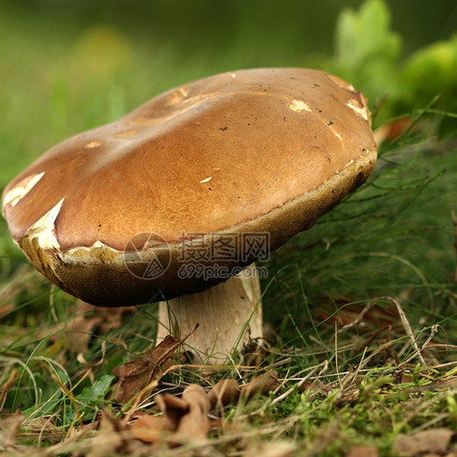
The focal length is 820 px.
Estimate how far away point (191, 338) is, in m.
0.347
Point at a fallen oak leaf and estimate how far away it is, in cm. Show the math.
Location: (144, 369)
Edges: (114, 396), (186, 337)
Size in the image = √((186 − 114)² + (396 − 337)²) = 93 px
Real size ≈ 3.5 cm
Depth = focal length × real size ÷ size in the image = 820 × 3.5 ÷ 93 = 30.9 cm
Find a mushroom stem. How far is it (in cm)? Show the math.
Location: (215, 318)
Edges: (157, 340), (260, 300)
Size in the image = √((260 − 157)² + (340 − 300)²) = 110 px
Real size ≈ 4.6 cm
Depth = focal length × real size ÷ size in the image = 820 × 4.6 ÷ 110 = 34.3 cm
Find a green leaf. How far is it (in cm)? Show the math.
Location: (96, 391)
Edges: (79, 401), (113, 376)
Size in the image = √((113 − 79)² + (401 − 376)²) = 42 px
Real size ≈ 1.6 cm
Depth = focal length × real size ÷ size in the image = 820 × 1.6 ÷ 42 = 31.2 cm
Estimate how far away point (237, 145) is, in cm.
28.6
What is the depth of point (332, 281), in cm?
38.4
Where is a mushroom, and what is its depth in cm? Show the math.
Location: (194, 197)
Edges: (38, 267), (370, 119)
Size in the image = √((370 − 38)² + (267 − 119)²) = 363 px
Real size ≈ 12.8 cm
Depth = focal length × real size ÷ size in the image = 820 × 12.8 ÷ 363 = 28.9 cm
